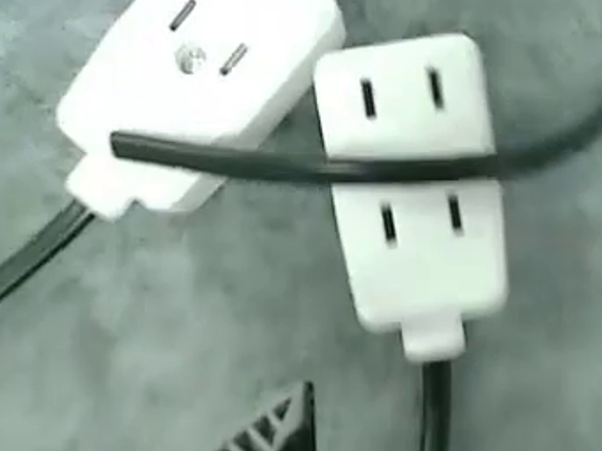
What's the distance to point (385, 214) from the camera position?
1. 7.5 cm
2. 4.0 cm
3. 2.1 cm
4. 14.1 cm
4
How far does point (342, 292) lie from the point of view of this shot?
1. 8.2 cm
2. 15.9 cm
2
What's the range from the camera to point (154, 68)?
1. 14.6 cm
2. 8.0 cm
1
How far into the scene is point (135, 207), counting from the camera?
1. 2.6 cm
2. 4.8 cm
3. 8.8 cm
4. 16.3 cm
4
How far off is point (370, 351) from whoever took this picture?
1. 7.4 cm
2. 15.6 cm
2
Can you measure point (445, 276) to point (385, 214)?
1.5 cm
Tell me the distance from the camera to point (445, 276).
1. 21.2 cm
2. 14.0 cm
3. 32.0 cm
2
How far from the camera would you say point (147, 393) is?
1. 15.5 cm
2. 43.7 cm
3. 26.1 cm
4. 9.3 cm
1
